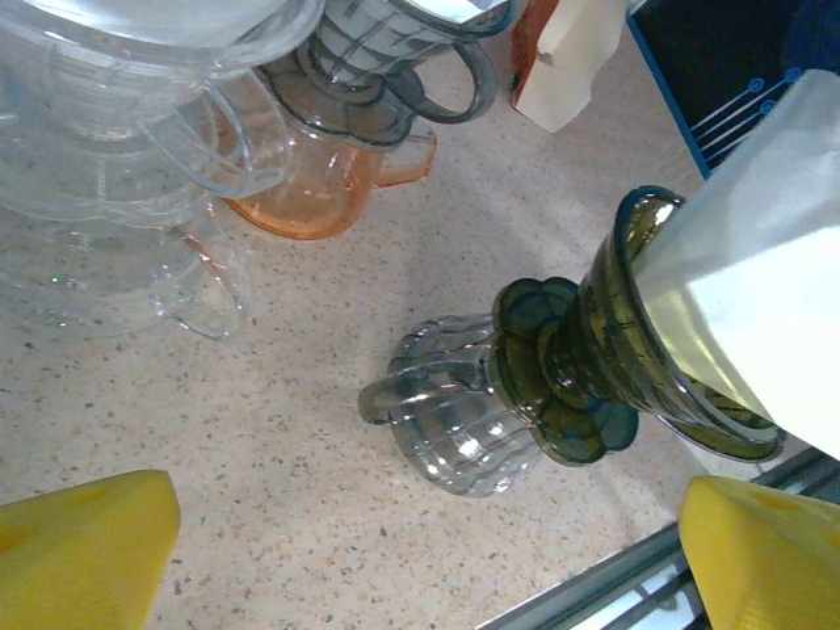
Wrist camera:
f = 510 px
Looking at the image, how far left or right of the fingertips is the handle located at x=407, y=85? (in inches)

0.4 in to the left.

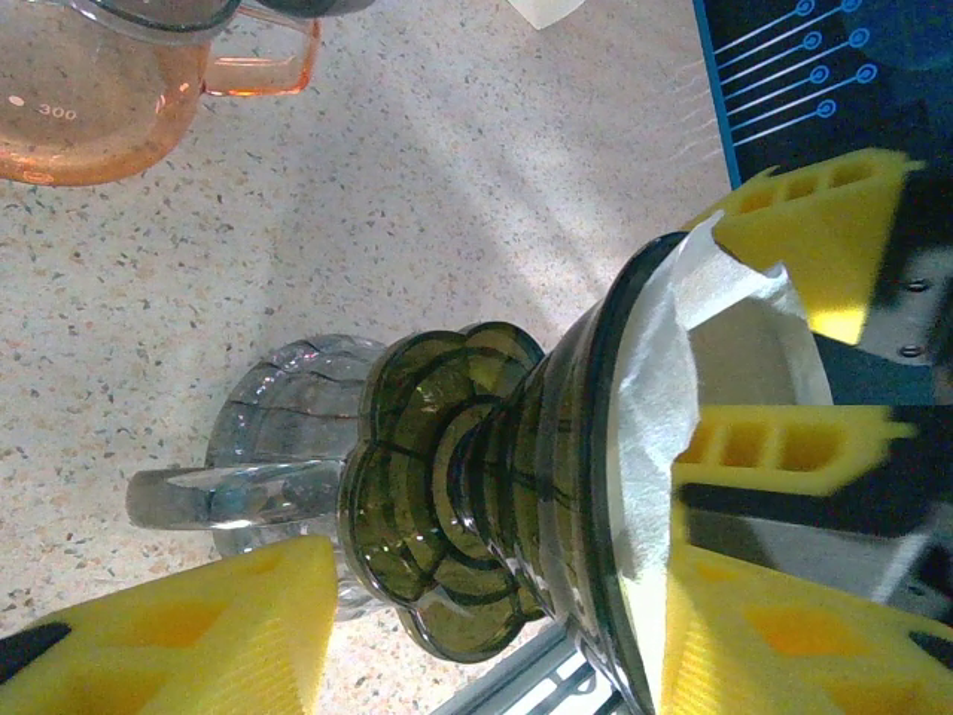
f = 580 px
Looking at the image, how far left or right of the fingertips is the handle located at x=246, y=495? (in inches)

2.4 in to the left.

